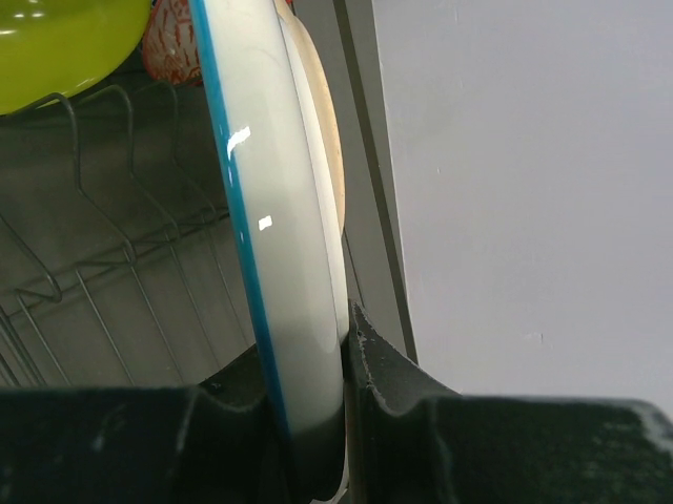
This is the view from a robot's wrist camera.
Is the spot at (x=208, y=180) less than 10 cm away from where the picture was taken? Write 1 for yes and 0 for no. 0
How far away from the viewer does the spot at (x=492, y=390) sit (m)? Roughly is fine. 0.55 m.
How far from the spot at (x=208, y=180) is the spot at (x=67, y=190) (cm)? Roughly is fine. 10 cm.
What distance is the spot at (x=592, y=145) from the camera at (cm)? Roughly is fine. 40 cm.
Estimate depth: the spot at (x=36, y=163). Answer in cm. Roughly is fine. 24 cm.
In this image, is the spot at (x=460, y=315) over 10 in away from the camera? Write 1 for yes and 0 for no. 1
